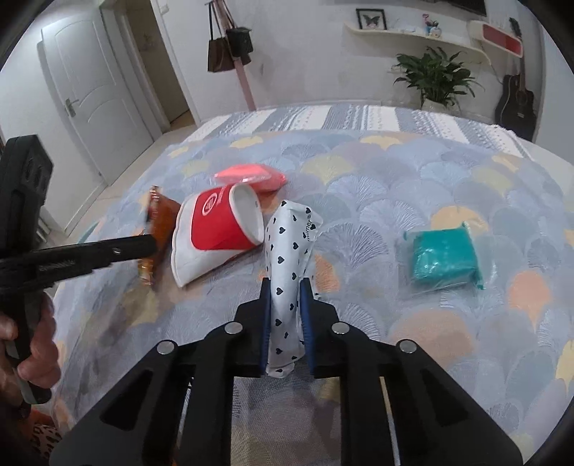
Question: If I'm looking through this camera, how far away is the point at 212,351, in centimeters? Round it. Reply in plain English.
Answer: The point at 212,351 has a depth from the camera of 6 centimeters.

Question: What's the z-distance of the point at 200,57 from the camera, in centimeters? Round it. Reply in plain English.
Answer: Measured from the camera, the point at 200,57 is 122 centimeters away.

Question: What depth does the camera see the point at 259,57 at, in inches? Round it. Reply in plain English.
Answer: Seen from the camera, the point at 259,57 lies at a depth of 47 inches.

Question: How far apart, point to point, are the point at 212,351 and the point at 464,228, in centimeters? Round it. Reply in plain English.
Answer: A string stretched from the point at 212,351 to the point at 464,228 would measure 17 centimeters.

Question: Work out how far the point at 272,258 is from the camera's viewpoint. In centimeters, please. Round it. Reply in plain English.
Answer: The range from the camera to the point at 272,258 is 11 centimeters.

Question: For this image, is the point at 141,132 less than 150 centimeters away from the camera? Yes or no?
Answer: no

